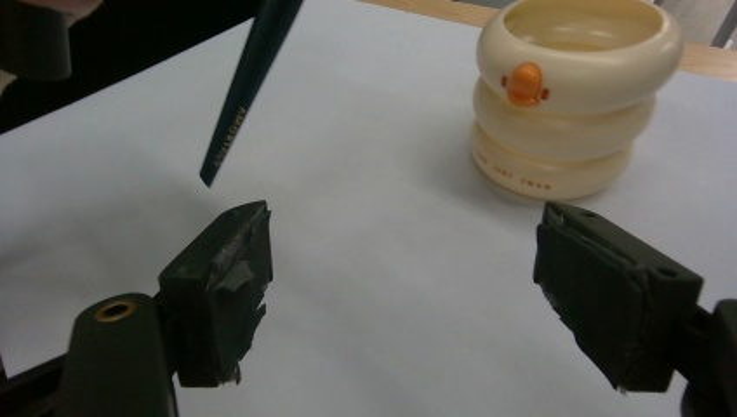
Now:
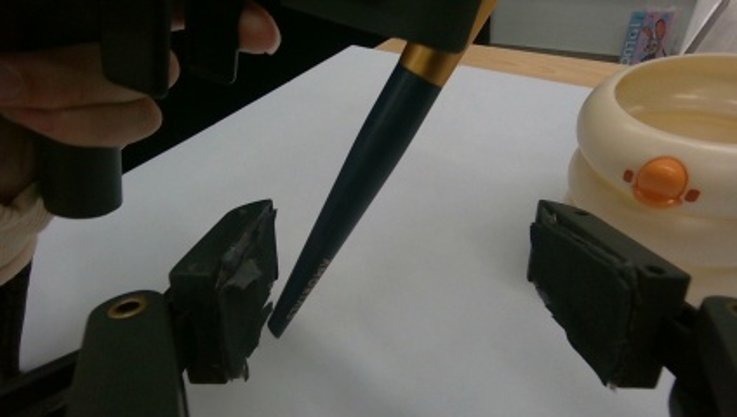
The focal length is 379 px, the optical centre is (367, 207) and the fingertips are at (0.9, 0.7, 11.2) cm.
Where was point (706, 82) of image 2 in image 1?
[578, 16]
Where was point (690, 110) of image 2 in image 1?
[571, 42]
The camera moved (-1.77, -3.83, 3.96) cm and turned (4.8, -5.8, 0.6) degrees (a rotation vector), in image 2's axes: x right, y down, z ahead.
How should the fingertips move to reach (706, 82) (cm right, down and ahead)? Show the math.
In image 1: (578, 16)
Lens distortion: small
Without the rotation = (578, 16) rotated by (-4.8, 5.8, -0.6) degrees = (620, 41)
Disparity in x = 620 - 706 = -86 px
Pixels from centre = 620 - 367 = 253 px
Depth = (focal length · move right - pixels from centre · move ahead) / disparity = (379 · (-1.77) - 253 · 3.96) / (-86) = (-670.83 - 1001.88) / (-86) = -1672.71 / (-86) = 19.5 cm
Right of the camera ≈ 17.6 cm
Down from the camera ≈ -6.5 cm
From the fingertips = (right, down, depth) - fingertips = (17.6, -6.5, 19.5) - (0.9, 0.7, 11.2) = (16.7, -7.2, 8.3) cm
Is that point where the fingertips would close? no
